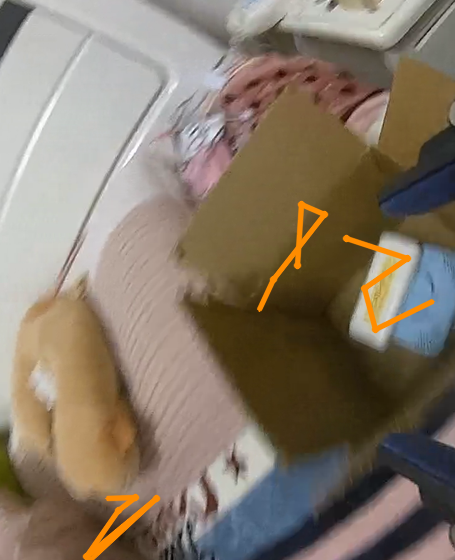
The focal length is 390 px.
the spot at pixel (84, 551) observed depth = 40.8 centimetres
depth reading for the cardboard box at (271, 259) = 27.8 centimetres
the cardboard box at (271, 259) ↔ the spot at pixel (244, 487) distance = 28.1 centimetres
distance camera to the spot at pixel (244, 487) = 39.9 centimetres
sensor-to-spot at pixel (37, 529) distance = 40.1 centimetres
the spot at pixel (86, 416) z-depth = 41.2 centimetres
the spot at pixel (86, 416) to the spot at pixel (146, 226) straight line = 23.9 centimetres
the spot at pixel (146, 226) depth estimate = 46.7 centimetres
